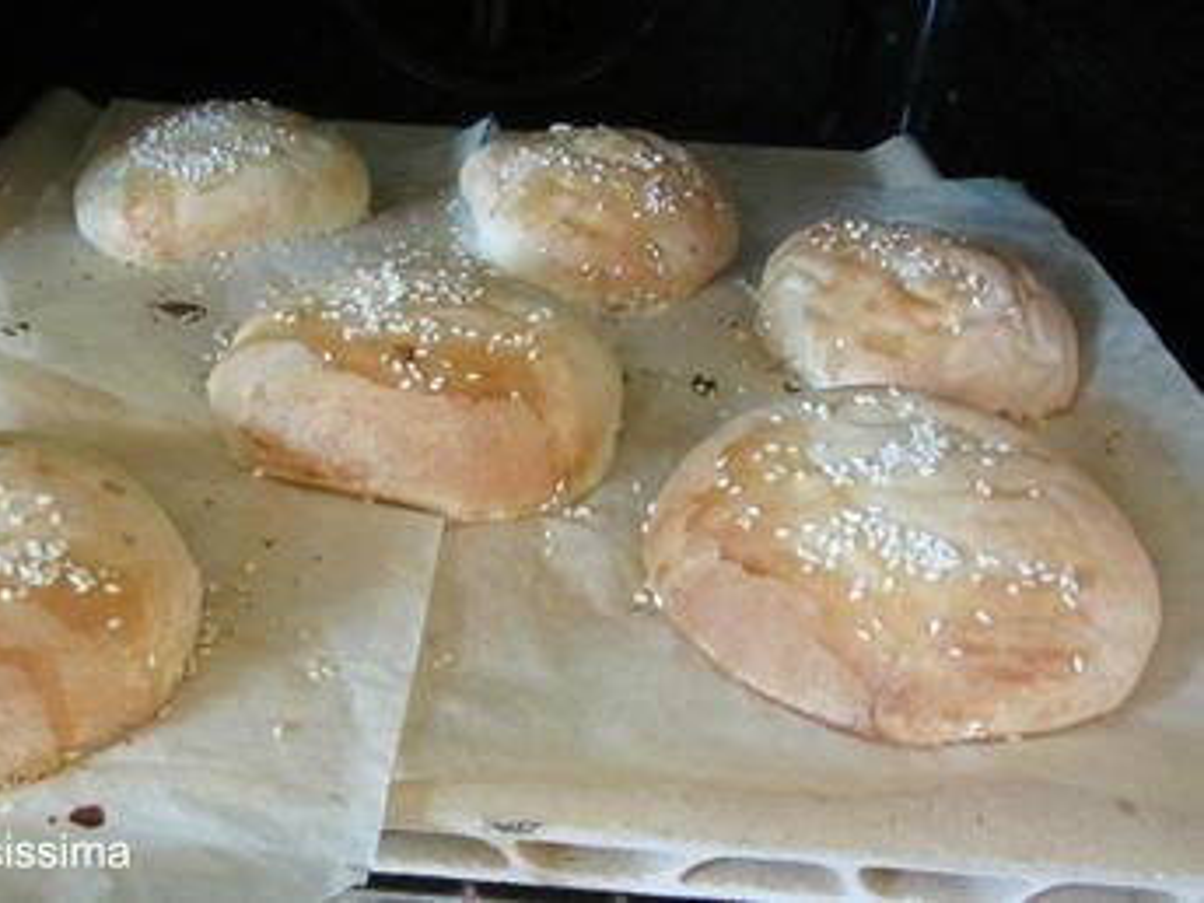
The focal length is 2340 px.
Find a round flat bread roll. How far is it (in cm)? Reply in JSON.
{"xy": [904, 568], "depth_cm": 48.7}
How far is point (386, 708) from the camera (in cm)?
46.9
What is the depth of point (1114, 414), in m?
0.582
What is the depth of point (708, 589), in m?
0.497
